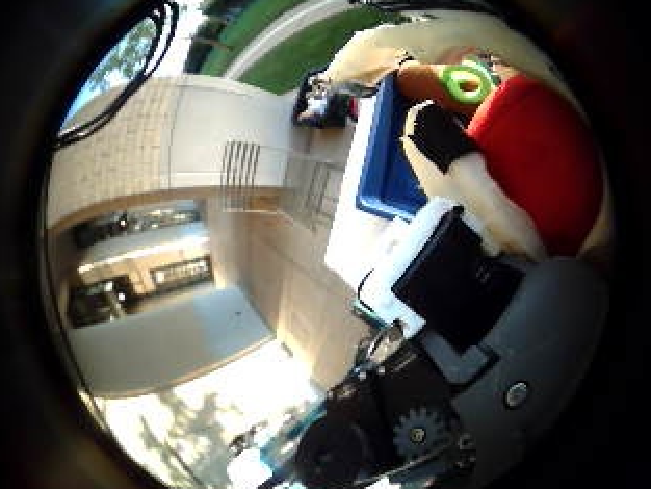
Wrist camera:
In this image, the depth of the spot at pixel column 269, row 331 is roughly 302.1 centimeters.
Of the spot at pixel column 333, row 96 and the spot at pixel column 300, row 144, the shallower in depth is the spot at pixel column 333, row 96.
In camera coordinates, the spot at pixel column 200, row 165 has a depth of 82.8 centimeters.
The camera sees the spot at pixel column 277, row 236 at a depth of 212.3 centimeters.
